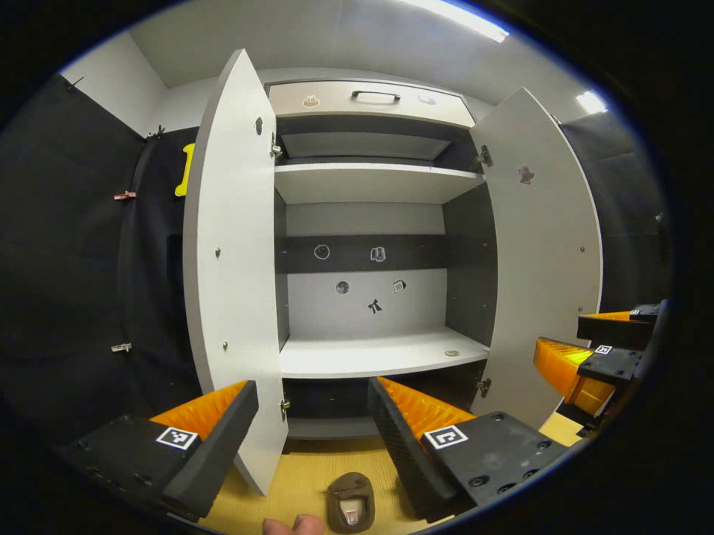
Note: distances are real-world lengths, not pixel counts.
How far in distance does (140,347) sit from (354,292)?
0.930m

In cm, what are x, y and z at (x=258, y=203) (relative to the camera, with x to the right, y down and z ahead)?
(-14.4, -11.0, 32.2)

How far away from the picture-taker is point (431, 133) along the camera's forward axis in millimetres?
555

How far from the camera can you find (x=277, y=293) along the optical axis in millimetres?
507

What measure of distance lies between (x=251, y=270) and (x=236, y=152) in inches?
6.80

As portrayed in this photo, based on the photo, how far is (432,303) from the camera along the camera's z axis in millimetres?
730

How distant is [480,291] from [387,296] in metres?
0.279

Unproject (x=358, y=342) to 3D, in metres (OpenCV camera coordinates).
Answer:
(0.010, 0.221, 0.588)

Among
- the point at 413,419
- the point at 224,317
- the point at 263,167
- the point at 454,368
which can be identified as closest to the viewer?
the point at 413,419

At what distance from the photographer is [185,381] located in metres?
0.711

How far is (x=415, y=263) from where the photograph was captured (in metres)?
0.725

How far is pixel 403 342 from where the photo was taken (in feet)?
1.888

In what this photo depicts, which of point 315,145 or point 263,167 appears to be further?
point 315,145

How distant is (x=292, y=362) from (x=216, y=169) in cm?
42.7

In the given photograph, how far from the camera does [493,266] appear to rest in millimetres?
496

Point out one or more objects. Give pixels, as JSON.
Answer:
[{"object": "yellow floor", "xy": [302, 475]}]

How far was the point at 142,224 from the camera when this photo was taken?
2.266 ft

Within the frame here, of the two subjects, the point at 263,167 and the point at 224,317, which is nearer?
the point at 224,317
